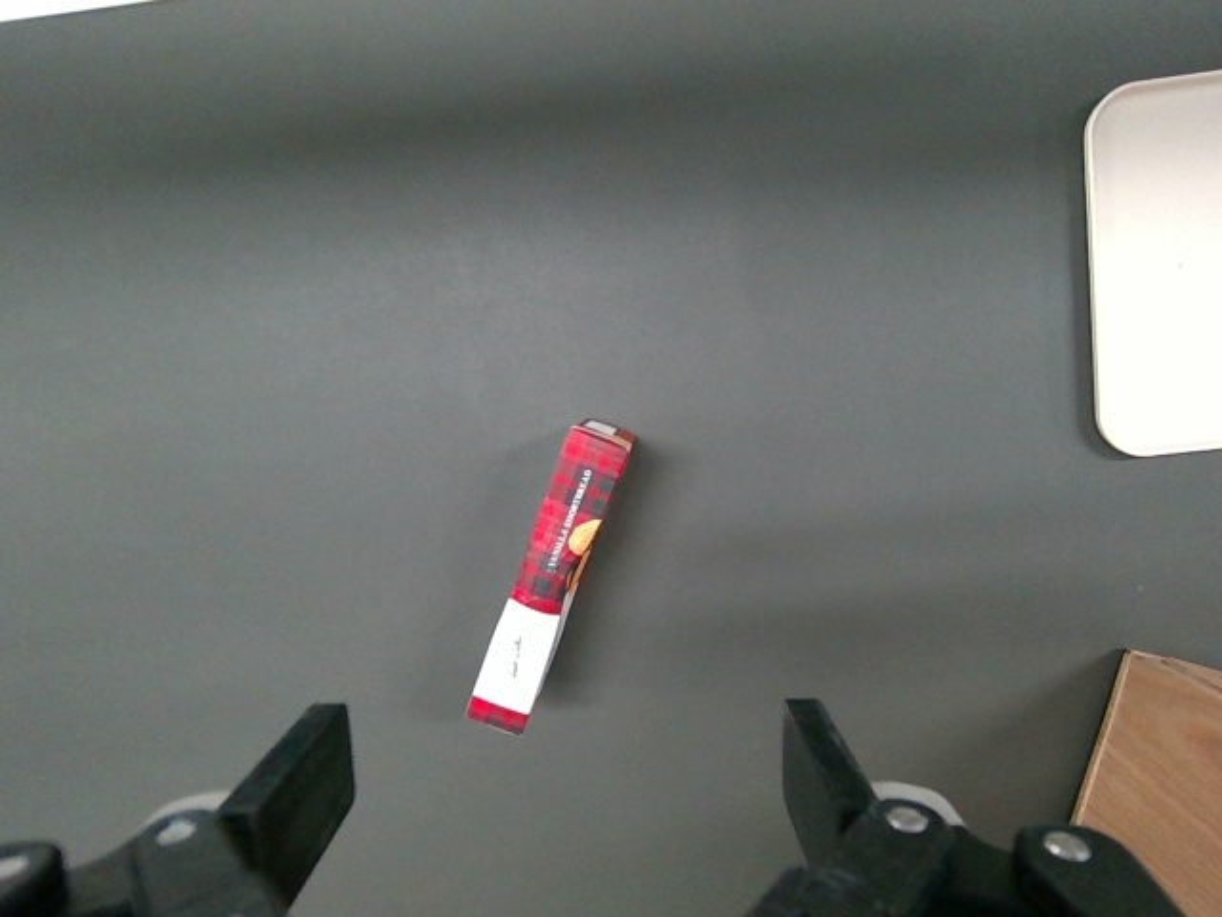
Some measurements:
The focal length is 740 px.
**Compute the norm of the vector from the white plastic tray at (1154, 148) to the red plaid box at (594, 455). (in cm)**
approx. 45.3 centimeters

